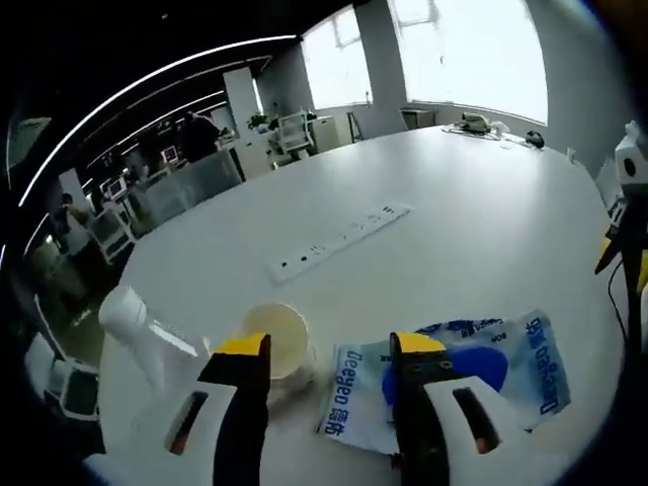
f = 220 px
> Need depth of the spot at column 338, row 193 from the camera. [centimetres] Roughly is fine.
52 cm
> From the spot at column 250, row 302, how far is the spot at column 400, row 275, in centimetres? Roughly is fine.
22 cm
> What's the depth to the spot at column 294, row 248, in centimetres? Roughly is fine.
37 cm
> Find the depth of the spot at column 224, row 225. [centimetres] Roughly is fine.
51 cm
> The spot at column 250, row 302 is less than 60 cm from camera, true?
Yep
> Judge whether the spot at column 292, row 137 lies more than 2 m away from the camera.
Yep
